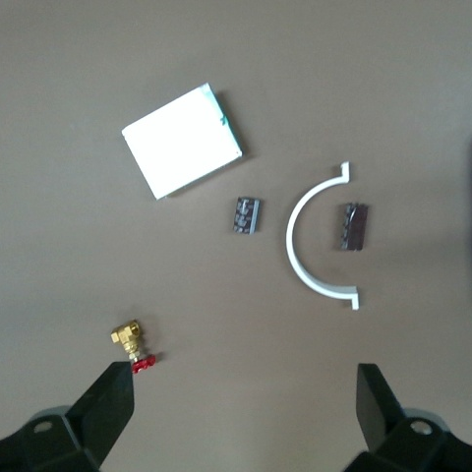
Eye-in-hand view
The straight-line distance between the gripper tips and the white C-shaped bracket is 15.1 inches.
